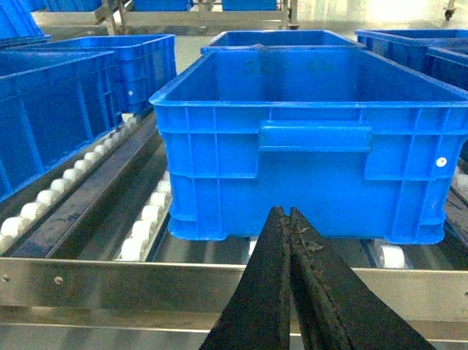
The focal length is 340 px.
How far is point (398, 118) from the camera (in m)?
0.315
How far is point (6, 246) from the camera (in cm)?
40.6
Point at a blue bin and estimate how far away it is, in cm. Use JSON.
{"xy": [404, 47], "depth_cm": 75.1}
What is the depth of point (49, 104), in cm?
55.3
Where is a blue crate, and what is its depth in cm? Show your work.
Location: (321, 132)
Edge pixels: (164, 141), (460, 147)
Span in the image = sqrt((460 - 164)^2 + (147 - 141)^2) = 296 px
True span: about 29.2 cm
Distance = focal length * true span / span in the image = 340 * 29.2 / 296 = 33.5 cm
